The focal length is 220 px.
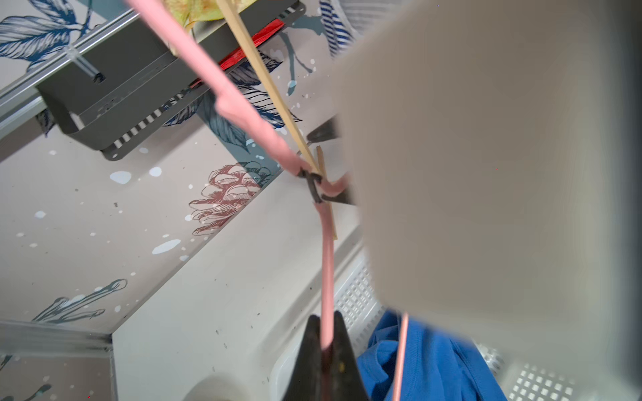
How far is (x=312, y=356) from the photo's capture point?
0.071 m

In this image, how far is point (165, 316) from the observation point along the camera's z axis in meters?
0.542

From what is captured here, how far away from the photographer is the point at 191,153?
549mm

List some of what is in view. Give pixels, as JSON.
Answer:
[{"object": "bare pink hanger", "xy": [326, 259]}]

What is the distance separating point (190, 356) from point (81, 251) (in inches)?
12.45

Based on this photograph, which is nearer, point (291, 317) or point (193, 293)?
point (291, 317)

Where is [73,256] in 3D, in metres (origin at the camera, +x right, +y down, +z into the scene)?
(-0.523, 0.121, 0.479)

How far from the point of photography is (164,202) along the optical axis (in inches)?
21.76

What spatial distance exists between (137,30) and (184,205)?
1.188ft

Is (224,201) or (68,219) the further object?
(224,201)

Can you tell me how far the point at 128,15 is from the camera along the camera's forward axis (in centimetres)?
33.6

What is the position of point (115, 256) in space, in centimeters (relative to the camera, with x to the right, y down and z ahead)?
(-48.1, 13.4, 53.2)

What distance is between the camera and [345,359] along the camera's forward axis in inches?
2.73

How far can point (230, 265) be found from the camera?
0.559 metres

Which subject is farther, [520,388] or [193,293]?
[193,293]

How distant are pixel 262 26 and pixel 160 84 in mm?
172

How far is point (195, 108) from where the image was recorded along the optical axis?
51.6cm

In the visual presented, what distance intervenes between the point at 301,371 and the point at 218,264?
0.578 metres
